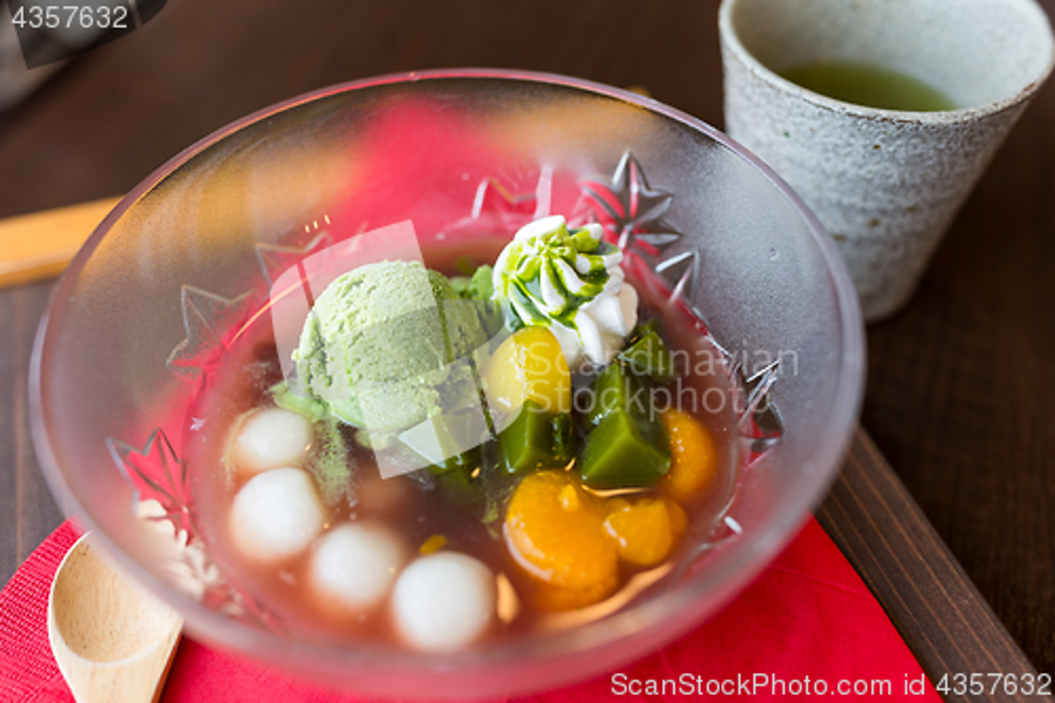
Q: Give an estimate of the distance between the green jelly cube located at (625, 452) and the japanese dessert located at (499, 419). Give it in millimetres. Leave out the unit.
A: 28
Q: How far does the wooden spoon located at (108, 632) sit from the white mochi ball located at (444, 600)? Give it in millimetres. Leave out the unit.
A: 64
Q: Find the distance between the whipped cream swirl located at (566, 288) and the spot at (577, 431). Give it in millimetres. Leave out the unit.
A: 29
